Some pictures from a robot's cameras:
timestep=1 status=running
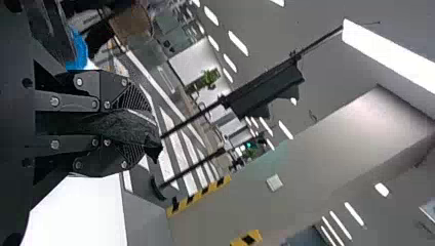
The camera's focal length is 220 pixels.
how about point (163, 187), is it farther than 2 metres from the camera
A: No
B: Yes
B

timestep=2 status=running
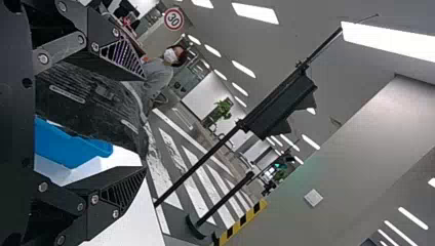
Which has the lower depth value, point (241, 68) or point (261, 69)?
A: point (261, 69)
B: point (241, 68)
A

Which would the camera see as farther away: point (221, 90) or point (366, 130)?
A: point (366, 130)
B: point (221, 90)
B

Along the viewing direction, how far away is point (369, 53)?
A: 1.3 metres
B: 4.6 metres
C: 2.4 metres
C

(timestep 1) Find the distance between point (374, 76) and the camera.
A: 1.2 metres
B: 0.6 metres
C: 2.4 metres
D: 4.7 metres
C

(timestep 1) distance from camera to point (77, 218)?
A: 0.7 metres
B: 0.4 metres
B

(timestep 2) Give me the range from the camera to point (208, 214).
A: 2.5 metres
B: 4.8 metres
A

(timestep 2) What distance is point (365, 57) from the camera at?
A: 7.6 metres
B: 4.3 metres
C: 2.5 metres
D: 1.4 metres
C

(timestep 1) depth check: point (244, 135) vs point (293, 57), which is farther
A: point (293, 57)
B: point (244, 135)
B

